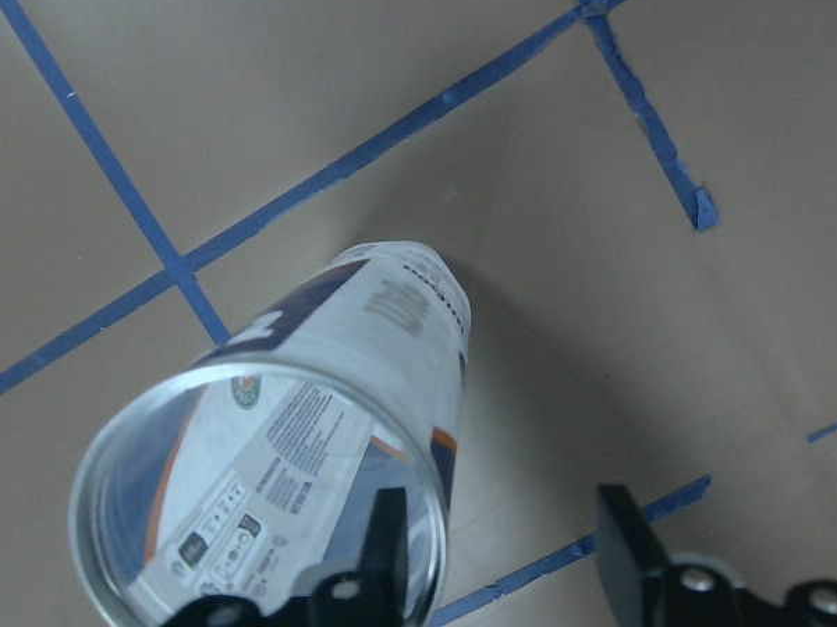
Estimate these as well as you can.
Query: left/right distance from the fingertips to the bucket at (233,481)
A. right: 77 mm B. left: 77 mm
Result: B
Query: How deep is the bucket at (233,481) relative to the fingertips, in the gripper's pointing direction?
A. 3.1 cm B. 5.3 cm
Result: A
